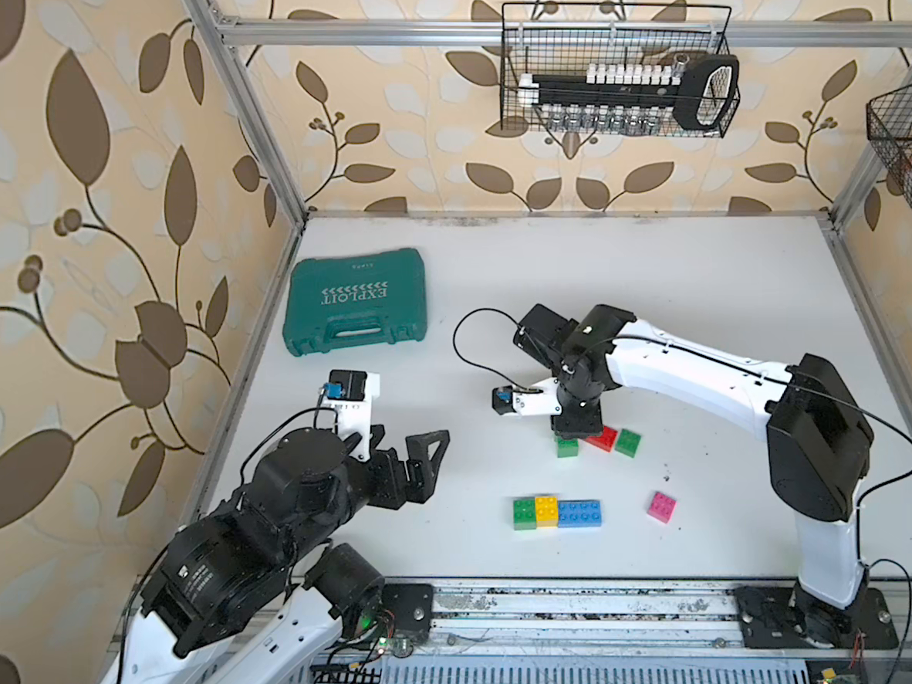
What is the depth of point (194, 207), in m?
0.92
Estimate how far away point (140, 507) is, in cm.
79.3
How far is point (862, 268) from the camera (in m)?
1.20
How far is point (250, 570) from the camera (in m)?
0.45
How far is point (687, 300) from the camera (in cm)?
109.4
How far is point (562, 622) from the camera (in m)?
0.76
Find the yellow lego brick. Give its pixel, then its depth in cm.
(547, 506), 81.6 cm
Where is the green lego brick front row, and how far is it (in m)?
(524, 510), 0.814 m
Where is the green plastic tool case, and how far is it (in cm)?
(380, 298), 103.2 cm
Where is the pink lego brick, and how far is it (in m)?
(661, 507), 0.830 m
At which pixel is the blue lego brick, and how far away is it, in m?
(569, 513), 0.830 m
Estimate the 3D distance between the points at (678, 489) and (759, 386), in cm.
41.4
